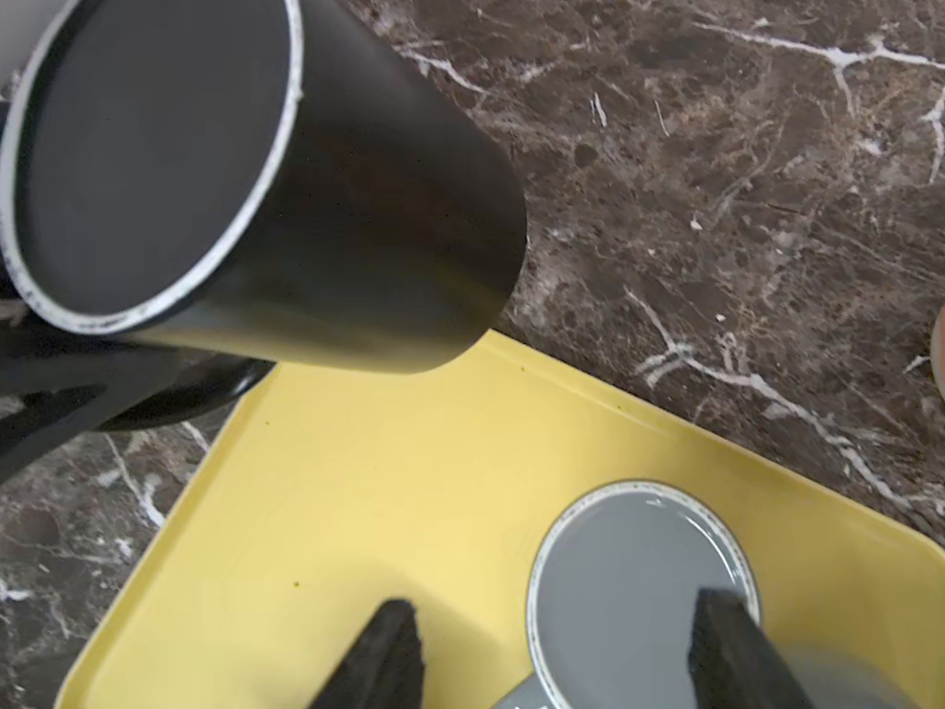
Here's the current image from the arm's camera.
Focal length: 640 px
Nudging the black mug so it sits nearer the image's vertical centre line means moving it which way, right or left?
right
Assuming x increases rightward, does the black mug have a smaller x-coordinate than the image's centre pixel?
yes
